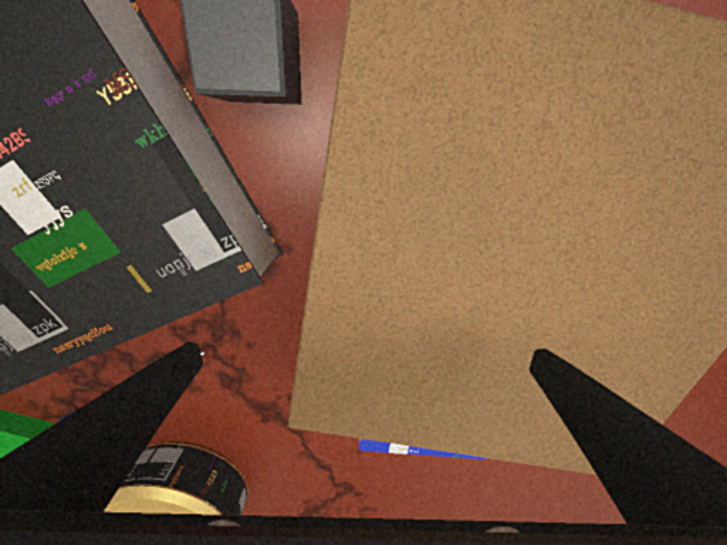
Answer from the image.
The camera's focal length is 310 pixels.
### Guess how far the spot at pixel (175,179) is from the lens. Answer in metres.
I'd say 0.104 metres.

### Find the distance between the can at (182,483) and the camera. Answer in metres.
The depth is 0.179 metres.

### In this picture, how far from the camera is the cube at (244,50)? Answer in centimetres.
Roughly 9.2 centimetres.

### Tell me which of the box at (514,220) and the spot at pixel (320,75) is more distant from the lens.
That would be the spot at pixel (320,75).

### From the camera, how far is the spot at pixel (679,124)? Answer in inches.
It's about 3.2 inches away.

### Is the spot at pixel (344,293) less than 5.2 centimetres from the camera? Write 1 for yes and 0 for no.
0

